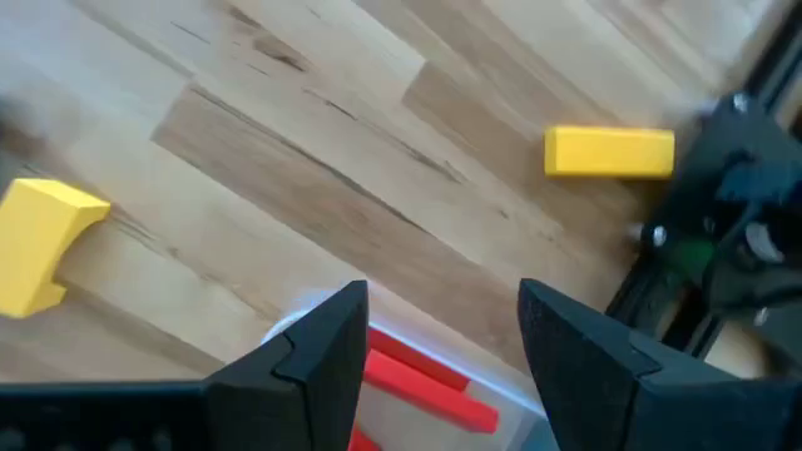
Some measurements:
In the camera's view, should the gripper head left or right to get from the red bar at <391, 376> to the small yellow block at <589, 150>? right
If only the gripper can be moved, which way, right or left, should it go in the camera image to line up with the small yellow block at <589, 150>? right
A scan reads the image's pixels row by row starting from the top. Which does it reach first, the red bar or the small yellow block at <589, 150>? the small yellow block
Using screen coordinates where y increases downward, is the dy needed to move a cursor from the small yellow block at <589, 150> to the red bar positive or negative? positive
